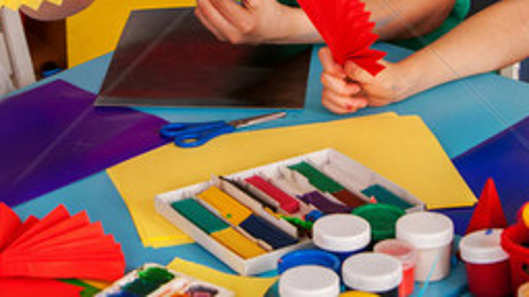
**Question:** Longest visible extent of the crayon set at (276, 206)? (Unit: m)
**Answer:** 0.20 m

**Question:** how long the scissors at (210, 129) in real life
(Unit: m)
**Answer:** 0.12 m

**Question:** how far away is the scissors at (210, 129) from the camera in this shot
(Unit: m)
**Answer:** 2.00 m

